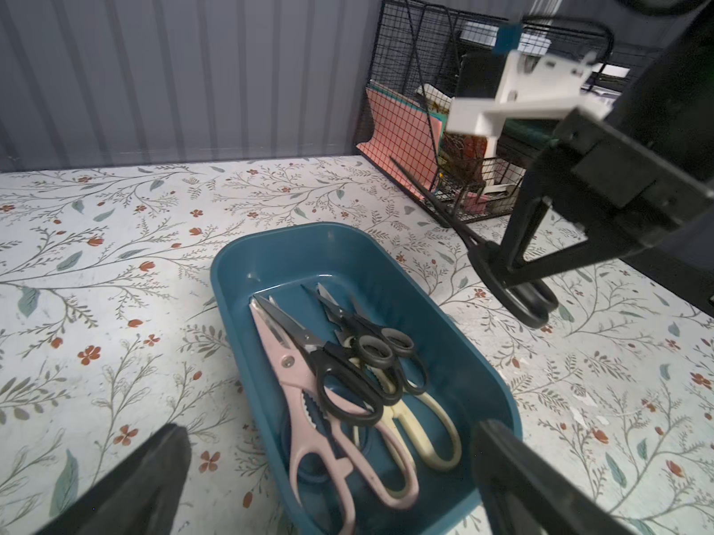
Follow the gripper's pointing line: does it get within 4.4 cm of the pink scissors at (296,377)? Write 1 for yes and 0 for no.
0
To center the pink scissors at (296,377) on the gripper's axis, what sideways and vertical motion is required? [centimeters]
In the tool frame, pointing the fingers straight at the pink scissors at (296,377) calls for a shift of 2.4 cm left and 9.4 cm down.
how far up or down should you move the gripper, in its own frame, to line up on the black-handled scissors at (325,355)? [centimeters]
In the gripper's own frame, the vertical correction needed to align with the black-handled scissors at (325,355) is 8.5 cm down.
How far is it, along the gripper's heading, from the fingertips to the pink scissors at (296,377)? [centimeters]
The remaining forward travel before the fingers are even with the pink scissors at (296,377) is 11.4 cm.
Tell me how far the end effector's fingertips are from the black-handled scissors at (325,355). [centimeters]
The Euclidean distance from the gripper fingertips to the black-handled scissors at (325,355) is 15.4 cm.
